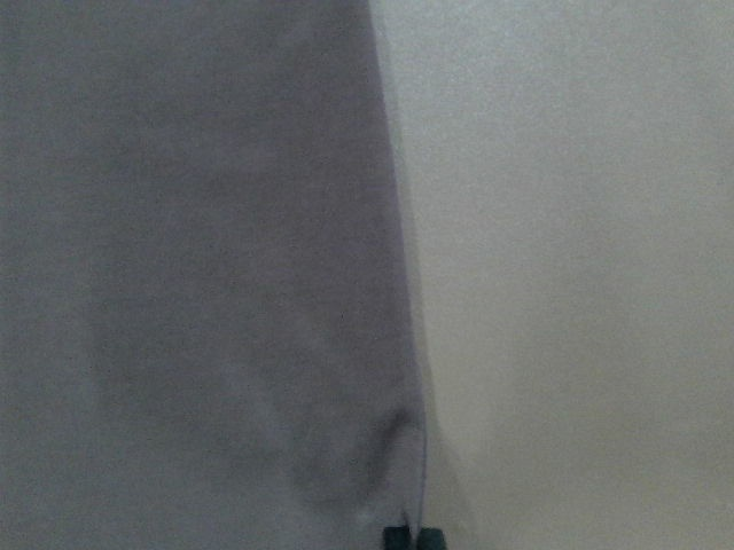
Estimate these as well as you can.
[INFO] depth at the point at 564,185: 15.9 cm
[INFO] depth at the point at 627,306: 15.6 cm
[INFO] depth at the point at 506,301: 15.9 cm
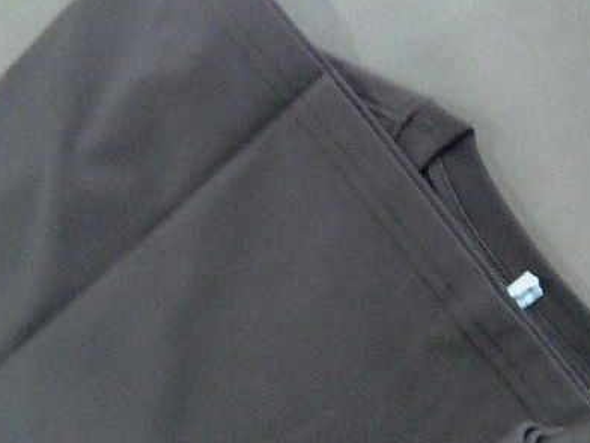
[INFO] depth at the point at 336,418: 27.0 cm
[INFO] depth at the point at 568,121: 26.2 cm
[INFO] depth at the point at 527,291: 25.9 cm
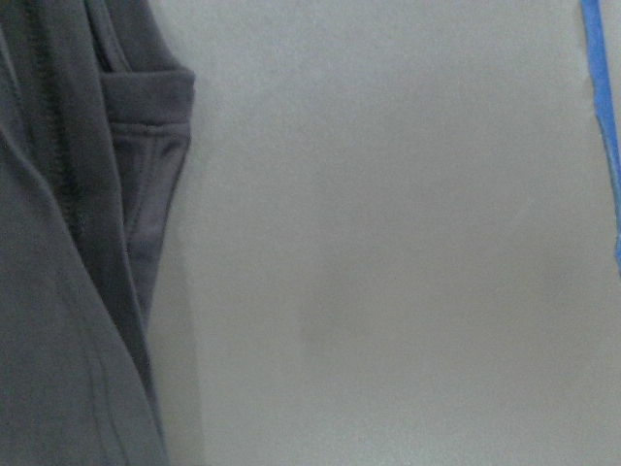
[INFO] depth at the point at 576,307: 22.7 cm
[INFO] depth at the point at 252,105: 20.0 cm
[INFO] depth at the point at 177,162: 19.4 cm
